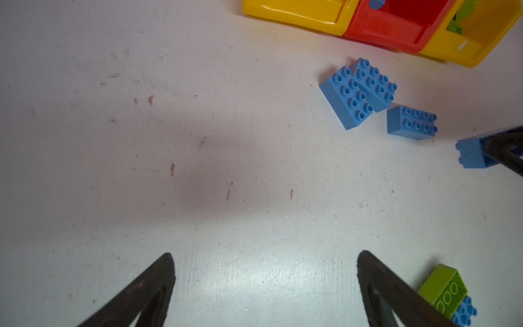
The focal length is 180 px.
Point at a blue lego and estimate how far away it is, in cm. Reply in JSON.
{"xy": [409, 123], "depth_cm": 23.7}
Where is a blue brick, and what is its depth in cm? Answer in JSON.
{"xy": [378, 87], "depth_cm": 22.5}
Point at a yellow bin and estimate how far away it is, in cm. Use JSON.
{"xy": [465, 49], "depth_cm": 25.9}
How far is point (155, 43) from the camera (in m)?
0.178
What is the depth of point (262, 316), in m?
0.179
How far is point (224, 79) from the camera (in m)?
0.193
